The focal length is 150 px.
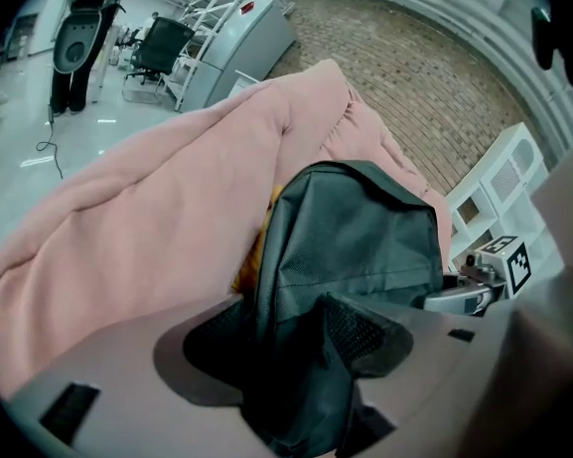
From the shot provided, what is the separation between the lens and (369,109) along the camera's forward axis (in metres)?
0.30

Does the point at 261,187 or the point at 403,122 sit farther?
the point at 403,122

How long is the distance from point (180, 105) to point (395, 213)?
2.37m

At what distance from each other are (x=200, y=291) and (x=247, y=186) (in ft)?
0.34

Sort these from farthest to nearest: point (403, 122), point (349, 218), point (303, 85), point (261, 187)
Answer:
1. point (403, 122)
2. point (303, 85)
3. point (261, 187)
4. point (349, 218)

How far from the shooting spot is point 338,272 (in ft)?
0.37

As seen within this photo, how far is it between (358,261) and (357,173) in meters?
0.08

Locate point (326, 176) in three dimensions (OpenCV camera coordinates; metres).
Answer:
(0.032, -0.042, 0.113)

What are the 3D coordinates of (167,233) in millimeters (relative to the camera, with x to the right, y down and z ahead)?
(-73, 4, 79)

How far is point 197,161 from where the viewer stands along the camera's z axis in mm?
100

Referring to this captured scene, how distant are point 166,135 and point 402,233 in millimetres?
236

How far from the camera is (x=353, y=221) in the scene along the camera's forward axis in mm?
121

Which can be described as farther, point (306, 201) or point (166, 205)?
point (306, 201)

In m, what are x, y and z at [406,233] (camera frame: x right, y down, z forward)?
(0.128, 0.007, 0.133)

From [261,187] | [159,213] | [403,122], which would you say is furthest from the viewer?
[403,122]

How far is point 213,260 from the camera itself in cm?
10.4

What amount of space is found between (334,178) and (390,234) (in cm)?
8.3

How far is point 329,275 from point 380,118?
438 millimetres

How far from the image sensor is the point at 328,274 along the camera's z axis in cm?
10.9

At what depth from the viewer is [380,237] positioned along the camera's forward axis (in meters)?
0.13

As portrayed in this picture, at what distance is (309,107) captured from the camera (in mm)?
224

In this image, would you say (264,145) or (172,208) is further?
(264,145)

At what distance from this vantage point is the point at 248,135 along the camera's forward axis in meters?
0.15
